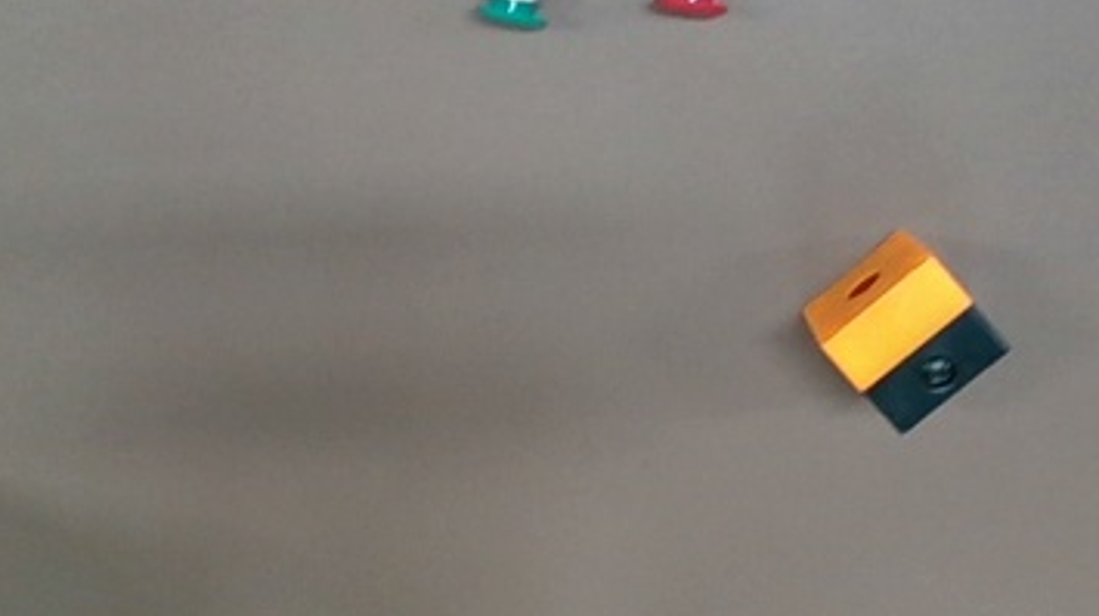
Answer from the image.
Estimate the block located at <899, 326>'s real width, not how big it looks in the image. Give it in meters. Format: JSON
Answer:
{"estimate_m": 0.072}
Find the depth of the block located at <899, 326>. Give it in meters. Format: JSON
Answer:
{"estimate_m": 0.597}
